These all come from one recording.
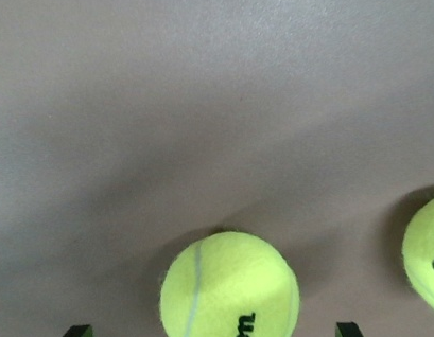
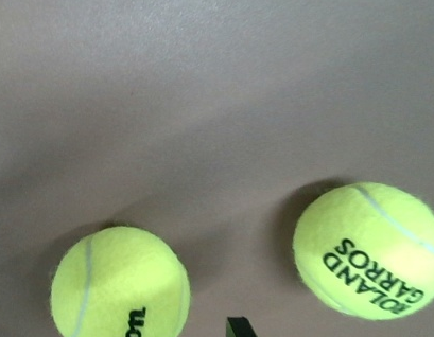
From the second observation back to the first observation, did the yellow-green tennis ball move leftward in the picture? no
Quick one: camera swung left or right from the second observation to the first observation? left
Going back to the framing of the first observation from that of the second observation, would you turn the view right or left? left
